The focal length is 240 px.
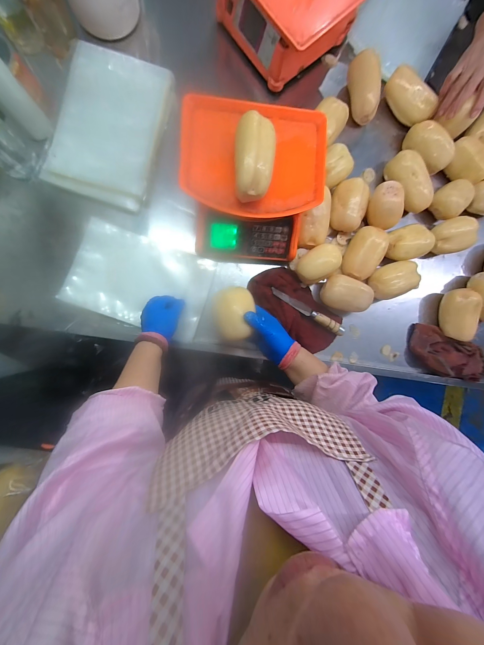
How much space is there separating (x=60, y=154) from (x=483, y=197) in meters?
0.982

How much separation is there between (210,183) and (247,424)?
42.5 centimetres

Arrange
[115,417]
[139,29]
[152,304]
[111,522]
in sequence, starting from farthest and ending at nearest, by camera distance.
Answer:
[139,29], [152,304], [115,417], [111,522]

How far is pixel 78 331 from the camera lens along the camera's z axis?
509 millimetres

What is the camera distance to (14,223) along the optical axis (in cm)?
53.7

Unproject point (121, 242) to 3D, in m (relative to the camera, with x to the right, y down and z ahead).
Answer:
(-0.275, -0.182, 0.539)

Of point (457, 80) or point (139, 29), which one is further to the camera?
point (139, 29)

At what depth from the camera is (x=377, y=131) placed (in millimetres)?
615

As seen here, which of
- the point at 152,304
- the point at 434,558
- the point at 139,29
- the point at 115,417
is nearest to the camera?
the point at 434,558

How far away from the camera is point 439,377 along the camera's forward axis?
60.0 cm

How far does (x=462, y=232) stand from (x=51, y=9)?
98.3 centimetres

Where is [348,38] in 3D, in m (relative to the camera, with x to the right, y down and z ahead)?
(0.265, -0.705, 0.586)

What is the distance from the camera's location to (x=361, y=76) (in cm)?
53.2

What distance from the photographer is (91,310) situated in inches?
20.43

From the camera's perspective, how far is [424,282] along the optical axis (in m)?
0.675

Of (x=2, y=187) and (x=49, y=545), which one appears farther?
(x=2, y=187)

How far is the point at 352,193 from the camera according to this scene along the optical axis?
535mm

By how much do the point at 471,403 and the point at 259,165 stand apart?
5.922 feet

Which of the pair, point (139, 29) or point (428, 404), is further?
point (428, 404)

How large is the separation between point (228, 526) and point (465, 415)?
1.900 m

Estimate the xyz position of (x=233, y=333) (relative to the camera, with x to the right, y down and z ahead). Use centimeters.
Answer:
(-1.6, 2.1, 45.9)

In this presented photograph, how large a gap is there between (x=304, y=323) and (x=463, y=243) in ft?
1.373

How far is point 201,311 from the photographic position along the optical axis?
0.559m
